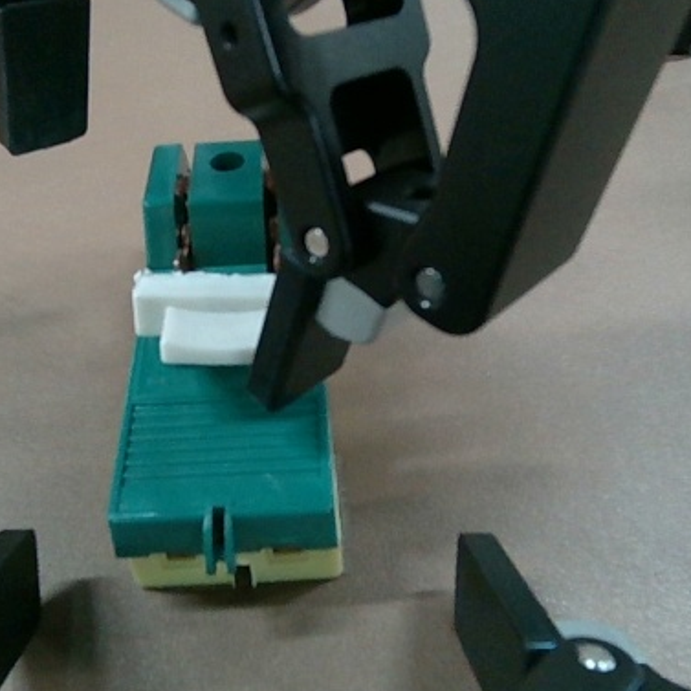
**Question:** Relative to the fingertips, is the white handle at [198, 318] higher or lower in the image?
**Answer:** higher

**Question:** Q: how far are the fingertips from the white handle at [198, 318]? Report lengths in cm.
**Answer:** about 6.3 centimetres

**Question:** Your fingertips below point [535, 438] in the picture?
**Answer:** yes

